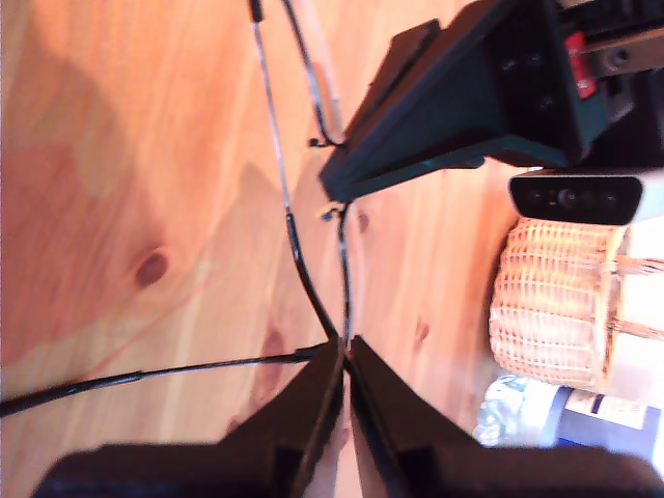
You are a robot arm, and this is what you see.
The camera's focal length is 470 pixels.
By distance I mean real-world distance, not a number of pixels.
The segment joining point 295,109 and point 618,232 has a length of 39.7 cm.
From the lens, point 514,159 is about 16.6 cm away.
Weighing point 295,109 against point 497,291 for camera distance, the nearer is point 295,109.
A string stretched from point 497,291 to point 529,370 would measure 9.7 cm.
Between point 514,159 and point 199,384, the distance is 17.2 cm.
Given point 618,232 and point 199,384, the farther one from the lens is point 618,232.
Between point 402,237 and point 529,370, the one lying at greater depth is point 529,370.
